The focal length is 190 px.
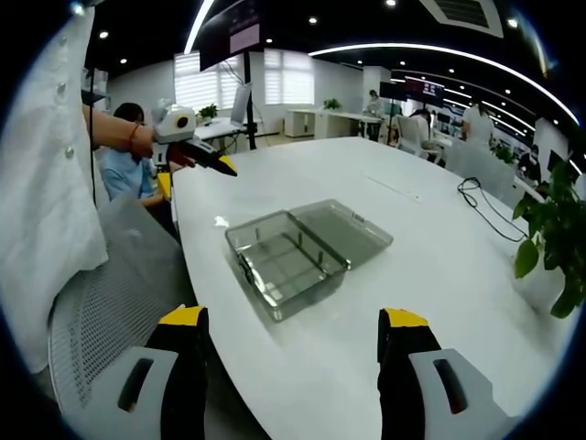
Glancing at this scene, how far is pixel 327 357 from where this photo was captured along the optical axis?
0.590ft

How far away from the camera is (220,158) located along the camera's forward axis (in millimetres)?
326

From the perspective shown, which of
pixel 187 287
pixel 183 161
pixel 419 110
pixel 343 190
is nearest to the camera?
pixel 187 287

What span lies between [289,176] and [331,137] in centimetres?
373.4

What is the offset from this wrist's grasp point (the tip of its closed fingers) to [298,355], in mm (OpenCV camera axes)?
(2, 86, 59)

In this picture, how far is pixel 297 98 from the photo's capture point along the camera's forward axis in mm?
4710

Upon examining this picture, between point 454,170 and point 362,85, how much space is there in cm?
554.9

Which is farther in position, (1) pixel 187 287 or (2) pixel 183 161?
(2) pixel 183 161

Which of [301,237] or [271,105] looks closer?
[301,237]

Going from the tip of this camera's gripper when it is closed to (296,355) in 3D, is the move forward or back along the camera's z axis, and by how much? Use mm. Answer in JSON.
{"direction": "forward", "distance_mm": 59}

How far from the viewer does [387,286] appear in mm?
257

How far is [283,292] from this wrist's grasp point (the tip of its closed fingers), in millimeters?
134

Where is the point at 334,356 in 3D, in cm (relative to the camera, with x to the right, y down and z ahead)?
(4.7, 14.9, 18.1)

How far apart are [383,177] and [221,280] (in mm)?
586

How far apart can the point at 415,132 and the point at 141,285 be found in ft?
7.63

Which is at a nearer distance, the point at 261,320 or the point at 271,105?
the point at 261,320

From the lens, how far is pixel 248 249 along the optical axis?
1.062 feet

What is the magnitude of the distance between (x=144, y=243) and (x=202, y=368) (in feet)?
0.81

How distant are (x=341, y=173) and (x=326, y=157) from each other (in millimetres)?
194

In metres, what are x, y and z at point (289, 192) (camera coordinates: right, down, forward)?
(-0.009, -0.085, 0.500)

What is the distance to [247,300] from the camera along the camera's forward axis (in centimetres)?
24.6

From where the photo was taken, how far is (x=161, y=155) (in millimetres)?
253

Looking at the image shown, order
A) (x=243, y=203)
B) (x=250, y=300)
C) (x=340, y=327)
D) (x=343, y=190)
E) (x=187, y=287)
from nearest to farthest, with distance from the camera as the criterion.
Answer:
(x=340, y=327) → (x=250, y=300) → (x=187, y=287) → (x=243, y=203) → (x=343, y=190)

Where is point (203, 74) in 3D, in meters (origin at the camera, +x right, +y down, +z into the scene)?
(-2.227, -3.725, 3.357)

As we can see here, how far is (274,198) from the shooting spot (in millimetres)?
475

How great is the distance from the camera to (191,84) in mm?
3355

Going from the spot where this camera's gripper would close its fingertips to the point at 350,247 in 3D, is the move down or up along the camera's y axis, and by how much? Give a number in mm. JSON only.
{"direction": "up", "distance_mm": 26}
